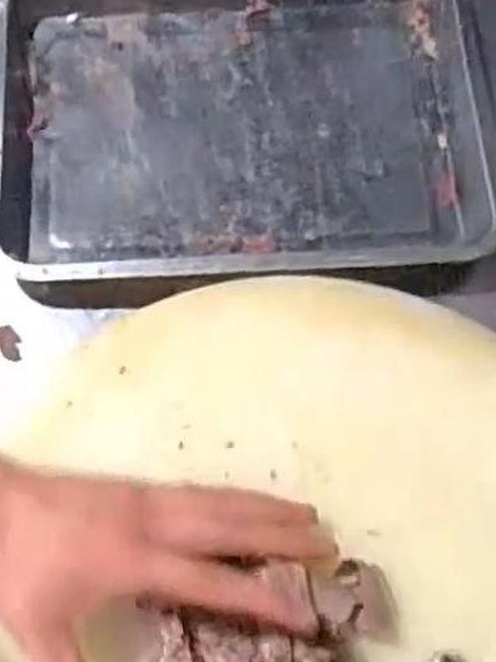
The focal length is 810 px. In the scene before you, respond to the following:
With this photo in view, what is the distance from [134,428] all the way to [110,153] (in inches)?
10.12

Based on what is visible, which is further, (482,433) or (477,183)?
(477,183)

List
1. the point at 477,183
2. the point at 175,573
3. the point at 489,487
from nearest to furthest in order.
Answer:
1. the point at 175,573
2. the point at 489,487
3. the point at 477,183

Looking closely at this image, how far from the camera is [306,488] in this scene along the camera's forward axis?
0.515 m

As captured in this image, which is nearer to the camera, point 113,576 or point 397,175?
point 113,576

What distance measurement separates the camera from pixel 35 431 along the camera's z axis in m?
0.512

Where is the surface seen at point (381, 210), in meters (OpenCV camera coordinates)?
(0.105, -0.095, 0.655)

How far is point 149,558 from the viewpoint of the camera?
0.424 m

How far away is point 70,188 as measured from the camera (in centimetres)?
65.0

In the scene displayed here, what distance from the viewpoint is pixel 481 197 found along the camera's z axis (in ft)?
2.114

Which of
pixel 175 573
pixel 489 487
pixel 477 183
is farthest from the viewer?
pixel 477 183

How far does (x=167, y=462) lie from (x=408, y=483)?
0.154 meters

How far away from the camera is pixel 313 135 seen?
0.685 metres

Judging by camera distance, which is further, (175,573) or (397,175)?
(397,175)

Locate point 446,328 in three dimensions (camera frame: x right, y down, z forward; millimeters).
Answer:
(132, -1, 552)

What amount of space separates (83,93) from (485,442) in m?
0.426

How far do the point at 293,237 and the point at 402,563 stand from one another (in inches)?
10.38

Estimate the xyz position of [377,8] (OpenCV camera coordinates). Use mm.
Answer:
(110, -277, 716)

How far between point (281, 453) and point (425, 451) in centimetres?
9.2

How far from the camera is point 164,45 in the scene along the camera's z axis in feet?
2.320

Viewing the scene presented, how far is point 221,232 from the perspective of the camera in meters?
0.643

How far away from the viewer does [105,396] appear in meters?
0.523

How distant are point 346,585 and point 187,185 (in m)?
0.341
